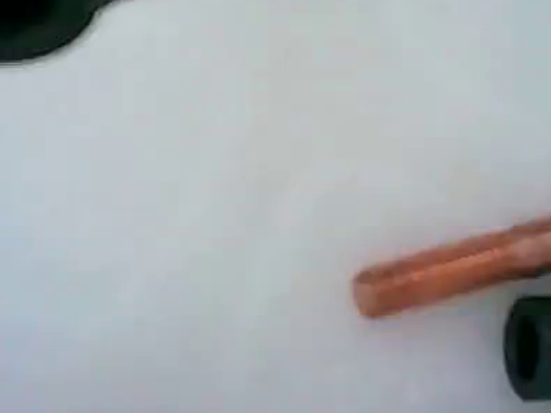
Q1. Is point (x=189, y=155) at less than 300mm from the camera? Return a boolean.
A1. true

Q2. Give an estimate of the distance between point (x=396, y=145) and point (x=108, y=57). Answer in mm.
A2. 122mm

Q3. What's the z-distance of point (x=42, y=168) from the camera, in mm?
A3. 256mm

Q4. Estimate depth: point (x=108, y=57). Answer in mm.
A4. 253mm

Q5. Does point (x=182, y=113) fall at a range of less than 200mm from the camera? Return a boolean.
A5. false

